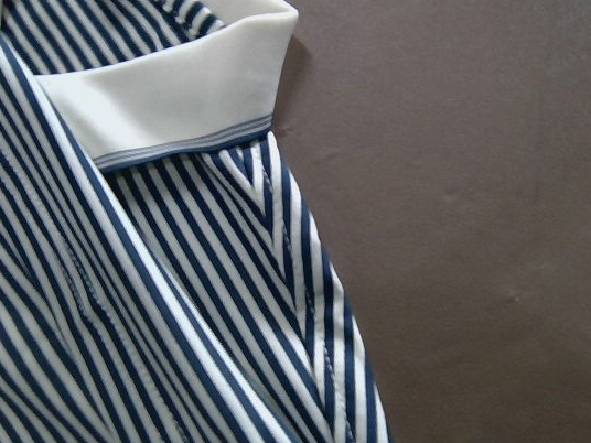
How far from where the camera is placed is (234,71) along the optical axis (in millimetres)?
193

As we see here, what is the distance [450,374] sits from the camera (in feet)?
0.566

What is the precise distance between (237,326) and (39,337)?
73mm

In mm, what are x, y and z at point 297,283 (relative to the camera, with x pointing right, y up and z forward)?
(1, -23, 183)

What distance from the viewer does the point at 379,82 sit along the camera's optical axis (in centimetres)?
18.9

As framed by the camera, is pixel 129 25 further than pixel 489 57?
Yes

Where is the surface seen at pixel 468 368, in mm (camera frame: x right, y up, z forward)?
(59, -50, 172)

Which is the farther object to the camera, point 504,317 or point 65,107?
point 65,107

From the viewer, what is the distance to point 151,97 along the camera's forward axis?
0.648 ft

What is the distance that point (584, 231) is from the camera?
17.1cm

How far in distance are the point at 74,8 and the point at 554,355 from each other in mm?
229

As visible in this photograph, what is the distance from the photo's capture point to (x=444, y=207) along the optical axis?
0.592 ft

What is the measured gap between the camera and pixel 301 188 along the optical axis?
0.191m

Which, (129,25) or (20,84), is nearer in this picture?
(20,84)

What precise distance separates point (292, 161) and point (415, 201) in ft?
0.157

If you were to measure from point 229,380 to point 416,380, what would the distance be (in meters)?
0.064

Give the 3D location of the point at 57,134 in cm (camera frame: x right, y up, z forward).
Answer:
(-8.5, 3.1, 18.2)

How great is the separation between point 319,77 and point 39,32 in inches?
4.86

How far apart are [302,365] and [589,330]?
0.315ft

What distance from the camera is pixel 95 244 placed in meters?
0.176

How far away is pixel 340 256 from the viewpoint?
18.5 centimetres
